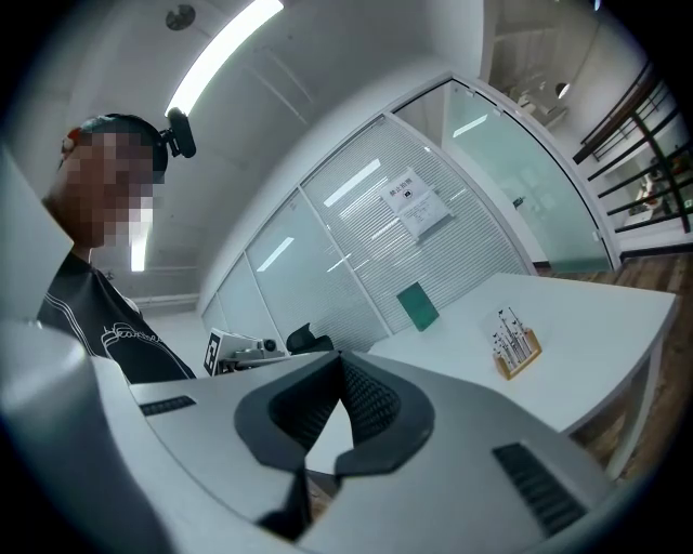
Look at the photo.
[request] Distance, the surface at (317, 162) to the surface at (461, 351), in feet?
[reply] 5.8 feet
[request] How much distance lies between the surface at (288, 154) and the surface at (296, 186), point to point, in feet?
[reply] 1.8 feet
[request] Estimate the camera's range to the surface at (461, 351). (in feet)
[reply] 1.5 feet
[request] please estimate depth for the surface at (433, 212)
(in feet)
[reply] 3.4 feet
